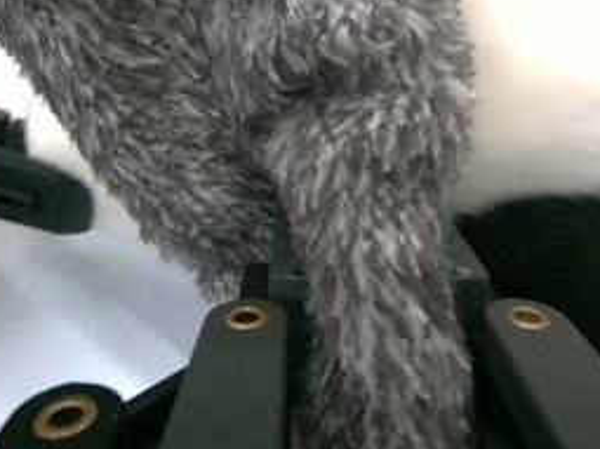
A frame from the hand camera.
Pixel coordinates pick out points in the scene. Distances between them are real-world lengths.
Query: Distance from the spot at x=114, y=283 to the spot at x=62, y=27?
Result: 18.8 cm.
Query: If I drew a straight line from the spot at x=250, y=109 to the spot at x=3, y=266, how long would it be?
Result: 25.3 cm.
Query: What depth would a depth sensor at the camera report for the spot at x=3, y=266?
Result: 28.4 cm.
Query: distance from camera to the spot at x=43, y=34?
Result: 8.9 cm.
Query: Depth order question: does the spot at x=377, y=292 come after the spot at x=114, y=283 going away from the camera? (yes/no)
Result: No.
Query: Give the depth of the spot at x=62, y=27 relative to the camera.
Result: 8.9 cm.
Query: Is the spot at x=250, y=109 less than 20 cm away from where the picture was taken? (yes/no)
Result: Yes.
